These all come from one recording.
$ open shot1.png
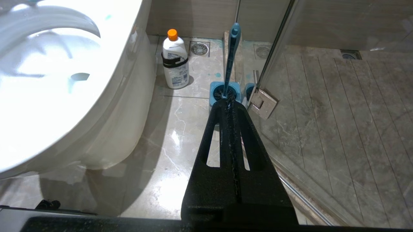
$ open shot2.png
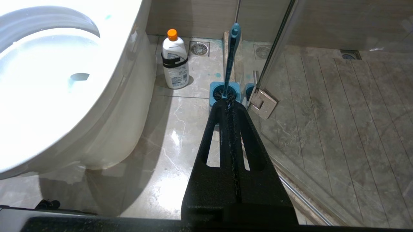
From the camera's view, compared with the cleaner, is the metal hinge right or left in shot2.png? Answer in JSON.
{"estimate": "right"}
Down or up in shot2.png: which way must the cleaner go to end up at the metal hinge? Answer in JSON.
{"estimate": "down"}
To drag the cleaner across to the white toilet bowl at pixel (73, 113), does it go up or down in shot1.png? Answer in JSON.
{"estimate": "down"}
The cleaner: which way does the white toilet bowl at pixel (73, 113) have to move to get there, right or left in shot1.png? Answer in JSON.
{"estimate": "right"}
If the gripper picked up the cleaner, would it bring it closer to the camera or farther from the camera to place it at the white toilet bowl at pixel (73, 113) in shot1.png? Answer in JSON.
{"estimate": "closer"}
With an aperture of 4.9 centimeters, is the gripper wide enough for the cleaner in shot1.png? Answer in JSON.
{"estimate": false}
